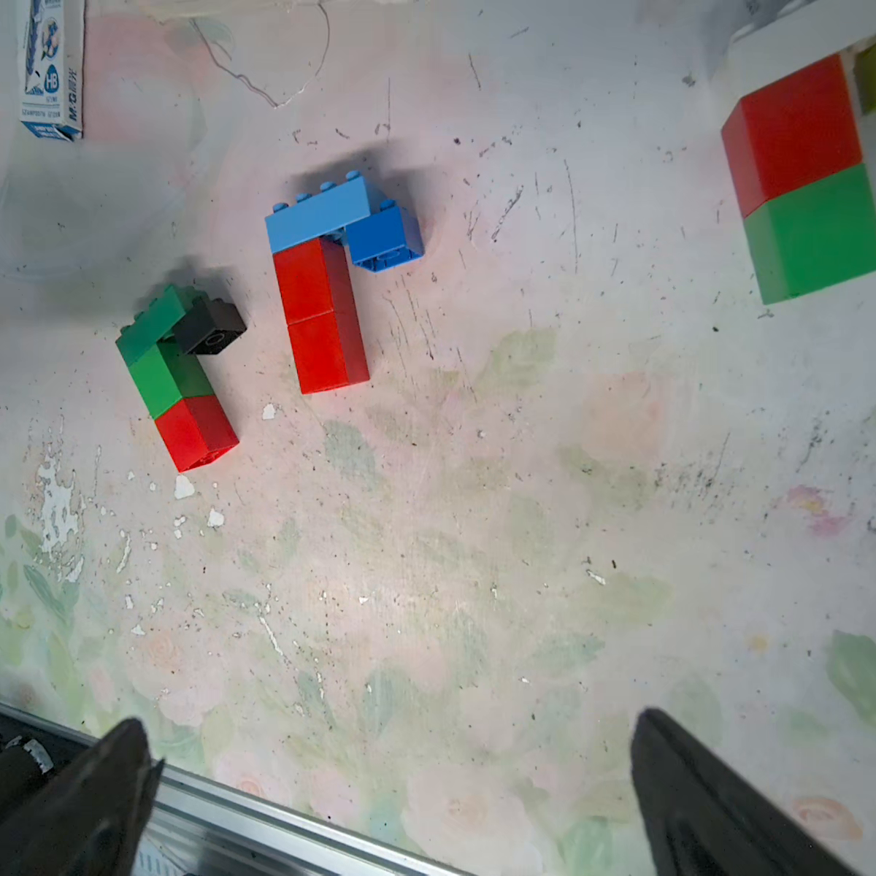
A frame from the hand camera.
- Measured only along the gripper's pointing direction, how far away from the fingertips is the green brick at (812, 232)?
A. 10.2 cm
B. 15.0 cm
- B
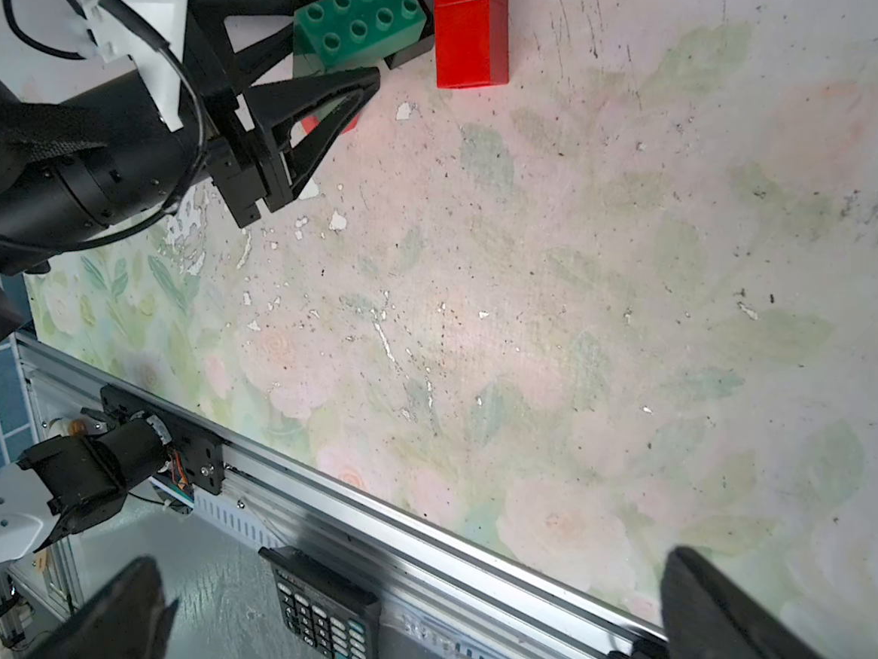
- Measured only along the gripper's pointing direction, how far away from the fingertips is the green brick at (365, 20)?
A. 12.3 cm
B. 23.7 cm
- B
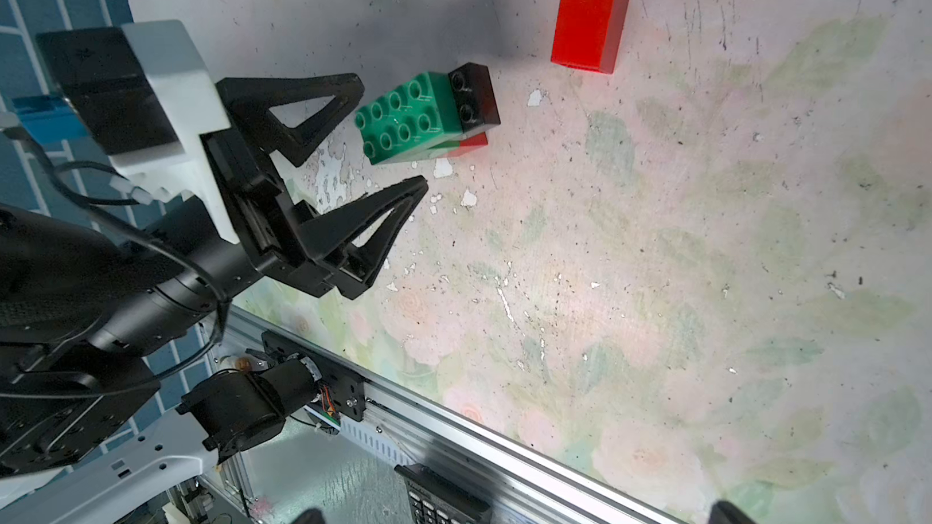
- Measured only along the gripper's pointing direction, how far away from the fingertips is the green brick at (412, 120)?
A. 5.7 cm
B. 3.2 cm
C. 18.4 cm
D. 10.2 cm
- C
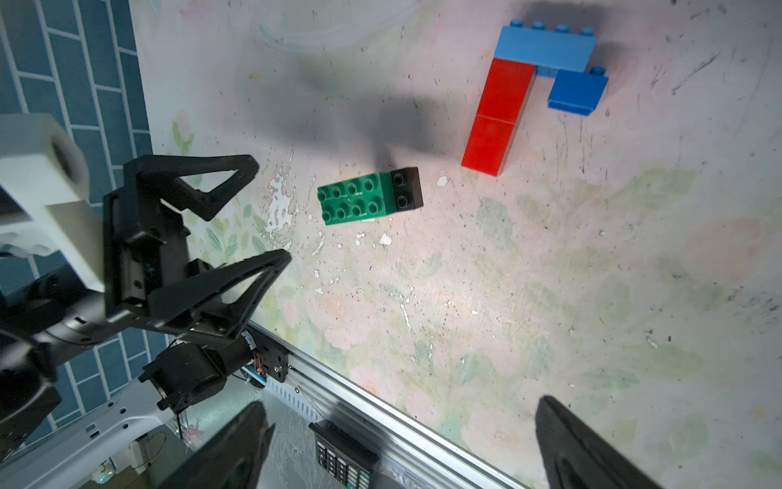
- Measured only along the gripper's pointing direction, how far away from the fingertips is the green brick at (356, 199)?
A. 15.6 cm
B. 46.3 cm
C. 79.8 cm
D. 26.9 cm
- A
